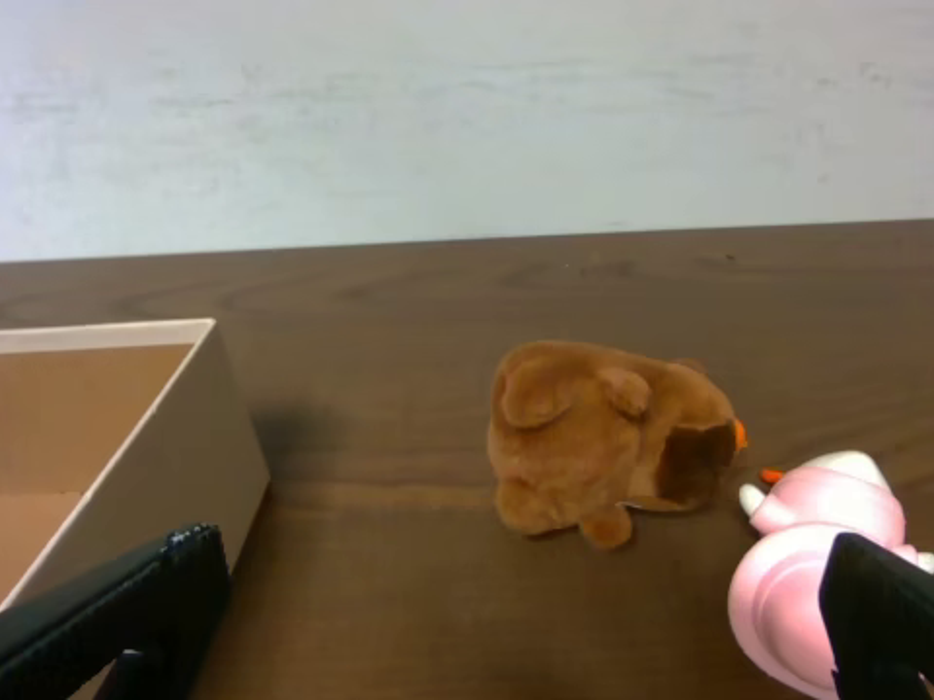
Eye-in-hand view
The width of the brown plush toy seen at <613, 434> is 106 millimeters.
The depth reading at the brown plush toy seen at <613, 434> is 274 millimeters.
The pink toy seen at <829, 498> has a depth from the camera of 255 millimeters.
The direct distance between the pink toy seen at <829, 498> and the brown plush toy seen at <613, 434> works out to 90 millimeters.
